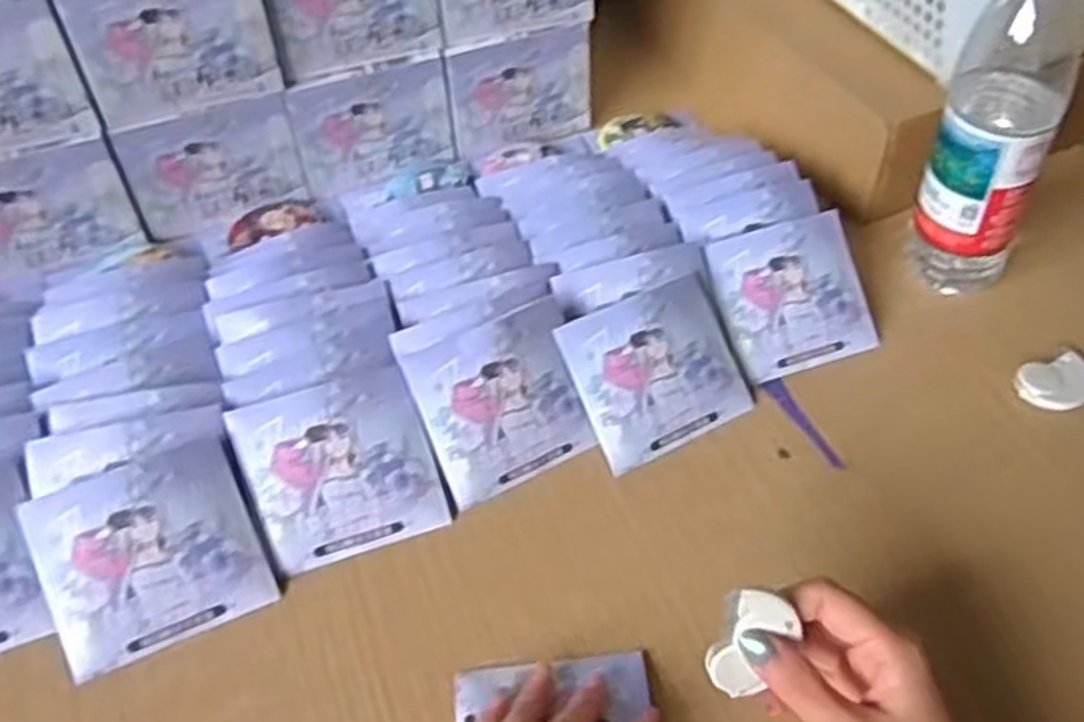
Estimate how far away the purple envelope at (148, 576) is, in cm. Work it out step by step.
Opposite edges: (43, 596), (250, 513)
Actual span ~ 10.6 cm
Span in pixels = sqrt((250 - 43)**2 + (596 - 513)**2) = 223 px
Focal length ~ 1000 px
Distance from the camera = focal length * actual span / span in pixels = 1000 * 10.6 / 223 = 47.5 cm
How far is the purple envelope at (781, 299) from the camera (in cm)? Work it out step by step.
Opposite edges: (766, 227), (814, 369)
Actual span ~ 9.0 cm
Span in pixels = sqrt((814 - 766)**2 + (369 - 227)**2) = 150 px
Distance from the camera = focal length * actual span / span in pixels = 1000 * 9.0 / 150 = 60.0 cm
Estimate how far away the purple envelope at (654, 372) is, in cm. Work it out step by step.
Opposite edges: (624, 296), (688, 444)
Actual span ~ 9.0 cm
Span in pixels = sqrt((688 - 624)**2 + (444 - 296)**2) = 161 px
Distance from the camera = focal length * actual span / span in pixels = 1000 * 9.0 / 161 = 55.9 cm
